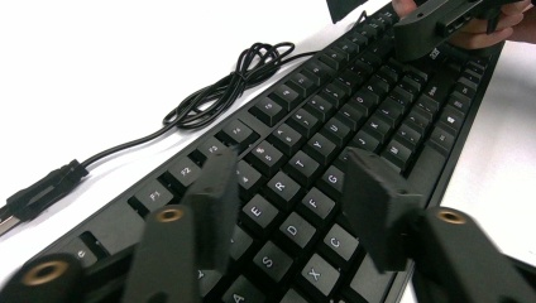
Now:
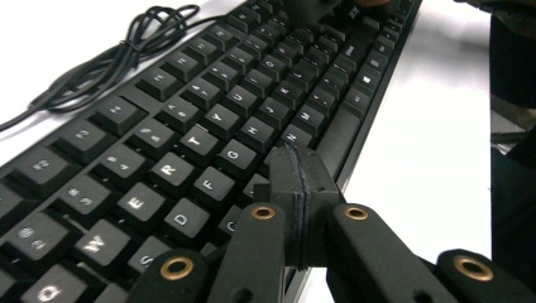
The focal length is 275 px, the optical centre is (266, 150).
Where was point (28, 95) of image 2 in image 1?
[161, 112]
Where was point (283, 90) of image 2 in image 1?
[373, 124]
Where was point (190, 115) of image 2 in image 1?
[295, 140]
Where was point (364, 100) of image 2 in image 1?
[449, 139]
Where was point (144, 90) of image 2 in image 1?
[256, 115]
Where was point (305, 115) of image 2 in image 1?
[394, 149]
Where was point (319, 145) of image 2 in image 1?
[408, 178]
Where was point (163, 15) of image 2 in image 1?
[263, 51]
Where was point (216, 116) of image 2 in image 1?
[317, 143]
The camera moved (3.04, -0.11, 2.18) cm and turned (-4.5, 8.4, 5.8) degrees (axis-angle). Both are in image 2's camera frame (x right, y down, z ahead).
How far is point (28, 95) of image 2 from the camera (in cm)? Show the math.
Same point in image 1: (161, 112)
Lens distortion: small
With the camera's turn undone = (161, 112) rotated by (4.5, -8.4, -5.8) degrees = (105, 100)
Parallax in x = 105 − 28 = 77 px
Pixels from centre = 105 − 266 = -161 px
Depth = (focal length × move right − pixels from centre × move ahead) / parallax = (275 × 3.04 − (-161) × 2.18) / 77 = (836 − (-350.98)) / 77 = 1186.98 / 77 = 15.4 cm
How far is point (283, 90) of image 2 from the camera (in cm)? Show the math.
Same point in image 1: (373, 124)
Lens distortion: small
With the camera's turn undone = (373, 124) rotated by (4.5, -8.4, -5.8) degrees = (326, 95)
Parallax in x = 326 − 283 = 43 px
Pixels from centre = 326 − 266 = 60 px
Depth = (focal length × move right − pixels from centre × move ahead) / parallax = (275 × 3.04 − 60 × 2.18) / 43 = (836 − 130.8) / 43 = 705.2 / 43 = 16.4 cm
